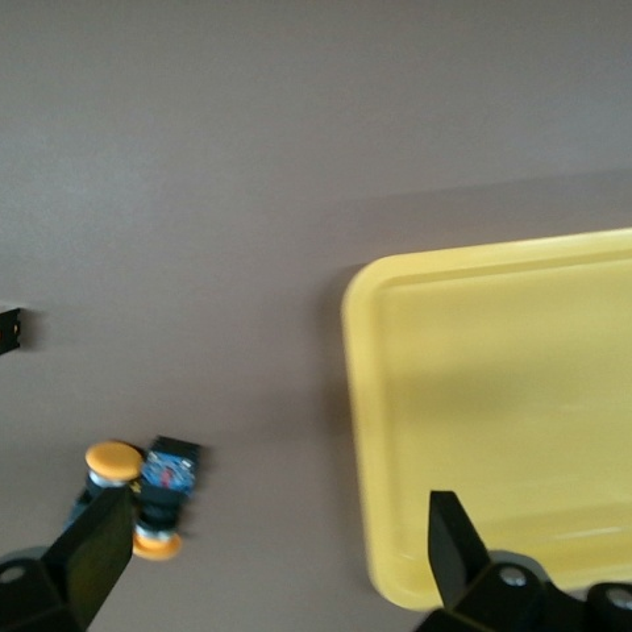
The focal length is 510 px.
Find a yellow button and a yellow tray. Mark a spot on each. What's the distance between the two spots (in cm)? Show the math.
Yellow button: at (112, 460), depth ≈ 35.5 cm
Yellow tray: at (548, 381), depth ≈ 38.4 cm
Gap in the image plane ≈ 32.2 cm
Depth gap = 38.4 - 35.5 = 2.9 cm
Distance = √(gap in the image plane² + depth gap²) = √(32.2² + 2.9²) = 32.3 cm
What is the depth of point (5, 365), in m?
0.36
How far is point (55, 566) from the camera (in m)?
0.11
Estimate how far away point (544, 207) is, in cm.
36.4
